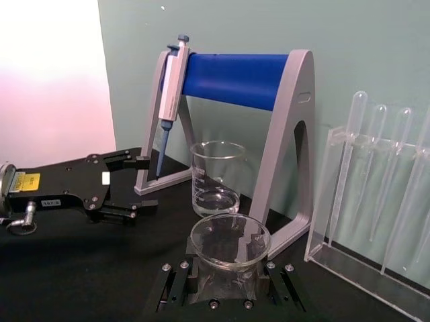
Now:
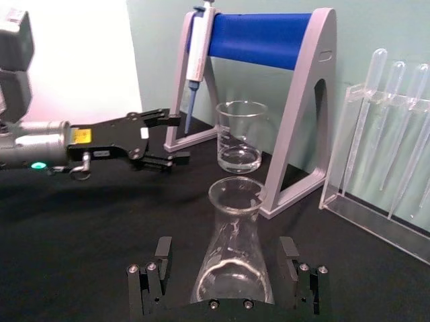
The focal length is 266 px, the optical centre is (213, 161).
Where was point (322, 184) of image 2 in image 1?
[306, 232]
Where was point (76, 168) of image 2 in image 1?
[16, 221]
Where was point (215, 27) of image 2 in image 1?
[189, 66]
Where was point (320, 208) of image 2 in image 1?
[306, 260]
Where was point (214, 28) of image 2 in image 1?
[189, 67]
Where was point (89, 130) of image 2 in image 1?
[37, 175]
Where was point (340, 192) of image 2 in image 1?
[326, 242]
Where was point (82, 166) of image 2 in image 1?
[24, 220]
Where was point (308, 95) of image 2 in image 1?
[288, 137]
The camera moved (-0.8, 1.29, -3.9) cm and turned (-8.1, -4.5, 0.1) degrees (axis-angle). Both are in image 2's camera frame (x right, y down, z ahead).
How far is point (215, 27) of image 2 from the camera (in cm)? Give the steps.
Same point in image 1: (189, 66)
Lens distortion: small
Without the rotation = (189, 66) rotated by (8.1, 4.5, -0.1) degrees = (209, 22)
Parallax in x = 209 - 215 = -6 px, too small to triangulate
Depth ≈ 44.2 cm
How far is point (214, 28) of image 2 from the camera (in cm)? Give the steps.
Same point in image 1: (189, 67)
Lens distortion: small
Without the rotation = (189, 67) rotated by (8.1, 4.5, -0.1) degrees = (209, 23)
Parallax in x = 209 - 214 = -5 px, too small to triangulate
Depth ≈ 44.4 cm
